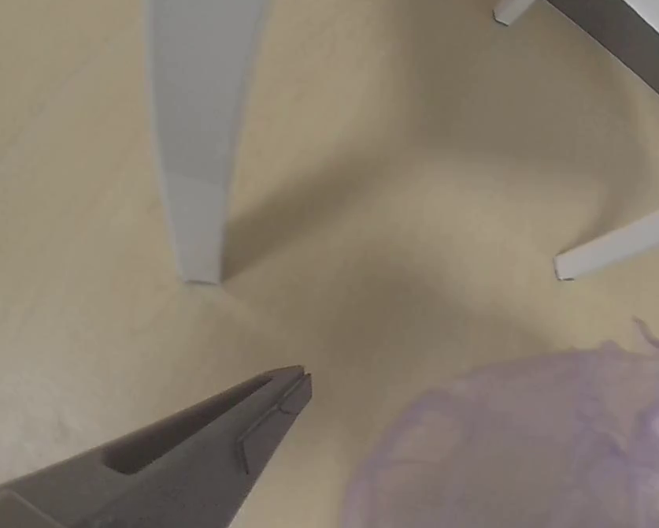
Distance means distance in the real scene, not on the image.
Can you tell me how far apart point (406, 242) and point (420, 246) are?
0.013 m

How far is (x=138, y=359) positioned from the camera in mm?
268

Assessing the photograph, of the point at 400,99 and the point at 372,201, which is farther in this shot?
the point at 400,99

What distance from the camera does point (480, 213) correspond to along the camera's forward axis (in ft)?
1.197

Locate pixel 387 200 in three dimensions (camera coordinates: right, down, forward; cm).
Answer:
(4.8, -5.3, 34.3)

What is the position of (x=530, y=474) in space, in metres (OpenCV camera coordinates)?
(0.151, 0.185, 0.304)

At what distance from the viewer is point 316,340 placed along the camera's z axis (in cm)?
29.9

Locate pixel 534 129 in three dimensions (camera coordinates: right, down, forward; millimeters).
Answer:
(236, -156, 421)

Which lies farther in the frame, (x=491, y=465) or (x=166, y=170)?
(x=491, y=465)

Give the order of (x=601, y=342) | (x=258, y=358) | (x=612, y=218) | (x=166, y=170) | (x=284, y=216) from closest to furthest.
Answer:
(x=166, y=170) → (x=258, y=358) → (x=284, y=216) → (x=601, y=342) → (x=612, y=218)

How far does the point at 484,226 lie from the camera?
36.2cm

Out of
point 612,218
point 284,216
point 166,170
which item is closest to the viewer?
point 166,170

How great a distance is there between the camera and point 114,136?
29.5cm

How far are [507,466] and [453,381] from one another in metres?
0.086

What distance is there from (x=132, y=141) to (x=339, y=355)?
21.3 centimetres

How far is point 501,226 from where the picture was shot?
0.368 m

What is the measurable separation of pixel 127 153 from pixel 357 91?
204 mm

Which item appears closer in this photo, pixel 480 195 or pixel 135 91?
pixel 135 91

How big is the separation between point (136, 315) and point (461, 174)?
293 mm

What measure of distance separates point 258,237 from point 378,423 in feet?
0.508

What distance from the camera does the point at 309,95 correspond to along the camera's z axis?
0.348 meters

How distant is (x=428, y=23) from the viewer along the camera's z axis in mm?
419

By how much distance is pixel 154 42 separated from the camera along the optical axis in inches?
3.21
